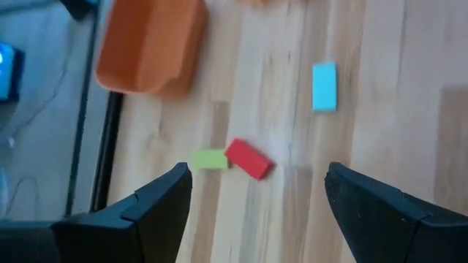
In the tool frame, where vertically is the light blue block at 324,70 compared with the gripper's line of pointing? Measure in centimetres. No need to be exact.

up 3

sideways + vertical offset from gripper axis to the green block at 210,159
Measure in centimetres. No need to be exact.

left 5 / down 10

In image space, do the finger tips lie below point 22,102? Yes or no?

yes

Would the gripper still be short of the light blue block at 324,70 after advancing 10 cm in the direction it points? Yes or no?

yes

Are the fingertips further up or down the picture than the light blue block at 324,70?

down

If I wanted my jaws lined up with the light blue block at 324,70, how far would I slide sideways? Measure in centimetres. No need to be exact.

right 11

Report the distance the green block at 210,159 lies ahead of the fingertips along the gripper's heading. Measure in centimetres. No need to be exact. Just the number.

22

